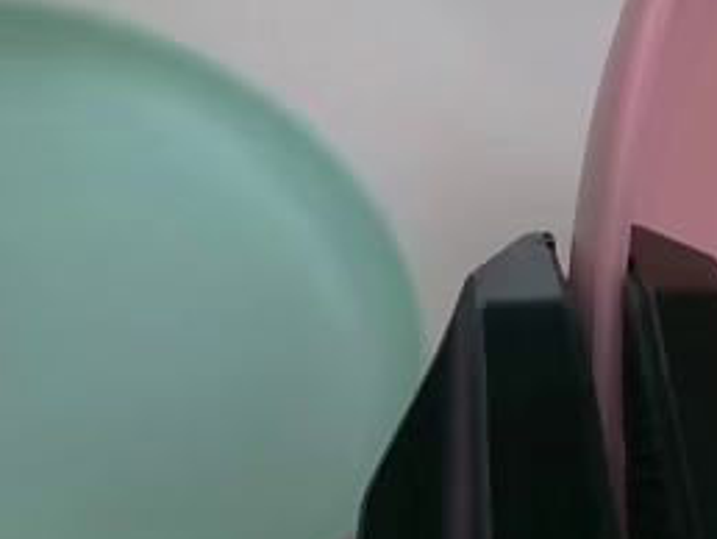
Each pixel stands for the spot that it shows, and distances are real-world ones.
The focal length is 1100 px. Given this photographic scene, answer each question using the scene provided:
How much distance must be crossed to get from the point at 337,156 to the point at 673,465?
26.3cm

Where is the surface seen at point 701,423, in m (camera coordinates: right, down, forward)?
(0.022, 0.010, 0.070)

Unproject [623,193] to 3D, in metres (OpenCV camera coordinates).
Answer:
(0.021, -0.006, 0.084)

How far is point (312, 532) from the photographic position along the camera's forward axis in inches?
10.02

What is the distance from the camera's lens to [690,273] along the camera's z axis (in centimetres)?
8.0

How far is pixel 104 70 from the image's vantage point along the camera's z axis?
0.324m

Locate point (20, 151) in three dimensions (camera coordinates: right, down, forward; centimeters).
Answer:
(-8.8, -3.1, 29.9)

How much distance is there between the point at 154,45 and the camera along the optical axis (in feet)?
1.085

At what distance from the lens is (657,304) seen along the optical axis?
0.077 meters

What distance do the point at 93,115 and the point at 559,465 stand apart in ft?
0.881

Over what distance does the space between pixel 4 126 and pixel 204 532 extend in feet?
0.414

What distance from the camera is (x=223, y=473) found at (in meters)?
0.257

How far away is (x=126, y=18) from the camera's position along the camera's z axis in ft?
1.182

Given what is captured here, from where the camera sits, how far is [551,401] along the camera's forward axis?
0.071 m

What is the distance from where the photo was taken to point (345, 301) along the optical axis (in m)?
0.309
